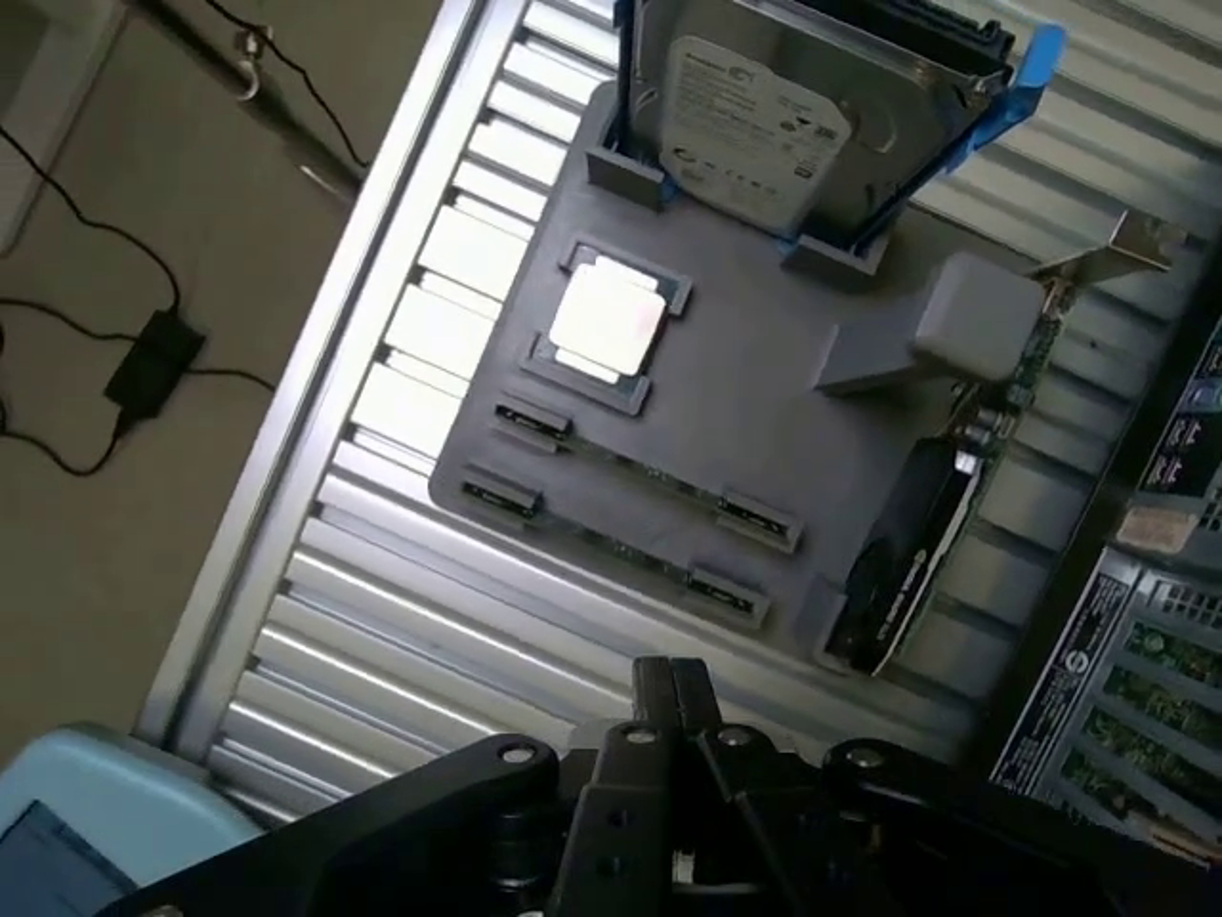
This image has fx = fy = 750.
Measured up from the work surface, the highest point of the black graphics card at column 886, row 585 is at 8.2 cm.
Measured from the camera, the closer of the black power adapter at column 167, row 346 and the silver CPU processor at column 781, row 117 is the silver CPU processor.
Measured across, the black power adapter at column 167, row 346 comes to 9.3 cm.
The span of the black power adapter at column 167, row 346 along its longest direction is 19.3 cm.
